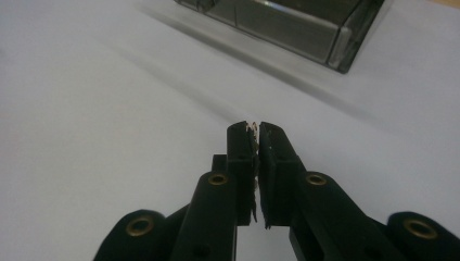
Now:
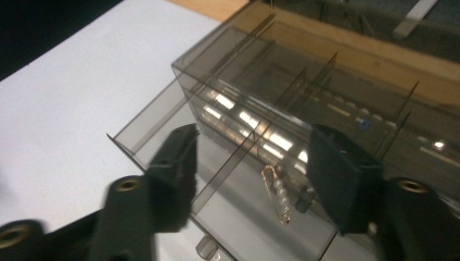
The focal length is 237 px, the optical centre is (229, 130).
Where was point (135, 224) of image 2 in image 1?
on the gripper
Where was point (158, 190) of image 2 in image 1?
on the gripper
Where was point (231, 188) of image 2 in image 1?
[200, 33]
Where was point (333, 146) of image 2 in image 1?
on the gripper
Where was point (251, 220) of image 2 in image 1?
[216, 49]
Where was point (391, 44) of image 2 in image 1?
out of view
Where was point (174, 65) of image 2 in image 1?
out of view
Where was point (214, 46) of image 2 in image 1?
out of view
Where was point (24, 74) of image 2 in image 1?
out of view
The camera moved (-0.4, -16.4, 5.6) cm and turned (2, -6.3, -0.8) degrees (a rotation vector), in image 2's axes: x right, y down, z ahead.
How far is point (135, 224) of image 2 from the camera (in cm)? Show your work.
In image 1: it moves with the camera, so can't triangulate
Estimated depth ≈ 5.2 cm
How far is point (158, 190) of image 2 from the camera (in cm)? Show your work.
In image 1: it moves with the camera, so can't triangulate
Estimated depth ≈ 7.1 cm
